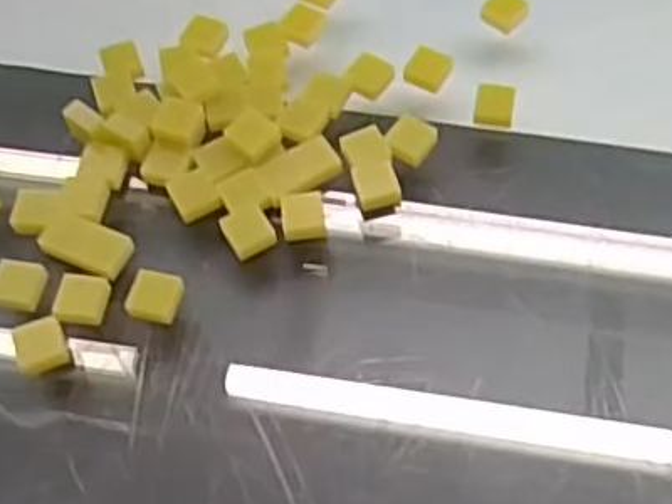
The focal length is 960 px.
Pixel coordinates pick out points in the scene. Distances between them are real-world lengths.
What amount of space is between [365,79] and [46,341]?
0.10 metres

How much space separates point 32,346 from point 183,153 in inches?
2.42

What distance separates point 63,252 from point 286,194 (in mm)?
55

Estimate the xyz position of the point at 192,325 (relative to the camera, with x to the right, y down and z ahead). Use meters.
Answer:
(-0.139, 0.071, 0.942)

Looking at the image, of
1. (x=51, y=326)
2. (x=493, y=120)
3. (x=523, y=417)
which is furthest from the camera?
(x=523, y=417)

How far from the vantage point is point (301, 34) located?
26.7 centimetres

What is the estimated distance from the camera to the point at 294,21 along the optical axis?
268mm

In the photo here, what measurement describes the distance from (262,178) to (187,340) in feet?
2.36

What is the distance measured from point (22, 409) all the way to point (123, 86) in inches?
30.06

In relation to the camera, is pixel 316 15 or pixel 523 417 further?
pixel 523 417

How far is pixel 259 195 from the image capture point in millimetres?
239

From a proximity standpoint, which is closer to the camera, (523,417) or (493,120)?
(493,120)

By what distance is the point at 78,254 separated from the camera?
235 millimetres

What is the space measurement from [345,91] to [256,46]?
29mm

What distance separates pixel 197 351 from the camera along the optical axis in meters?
0.94

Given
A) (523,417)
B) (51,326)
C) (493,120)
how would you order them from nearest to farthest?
(51,326) < (493,120) < (523,417)

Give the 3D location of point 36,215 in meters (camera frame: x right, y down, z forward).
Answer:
(-0.073, -0.009, 0.239)

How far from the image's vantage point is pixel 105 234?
23.7cm

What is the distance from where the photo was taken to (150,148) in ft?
0.82

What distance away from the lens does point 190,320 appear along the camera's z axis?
943mm

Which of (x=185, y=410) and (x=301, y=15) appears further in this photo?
(x=185, y=410)

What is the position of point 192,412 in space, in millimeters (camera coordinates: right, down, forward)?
(-135, 151, 920)

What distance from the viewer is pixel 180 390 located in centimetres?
93.4
